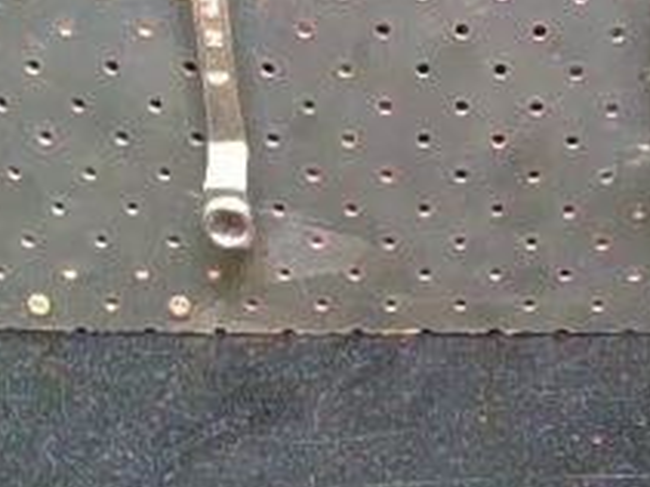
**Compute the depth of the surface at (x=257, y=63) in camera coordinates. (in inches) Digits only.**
13.4

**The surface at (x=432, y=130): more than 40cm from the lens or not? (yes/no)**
no

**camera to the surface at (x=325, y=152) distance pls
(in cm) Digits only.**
35.1

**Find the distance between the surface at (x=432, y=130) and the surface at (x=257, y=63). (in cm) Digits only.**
6.3

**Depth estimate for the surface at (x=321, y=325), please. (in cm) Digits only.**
38.2

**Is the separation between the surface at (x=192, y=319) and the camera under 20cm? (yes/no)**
no

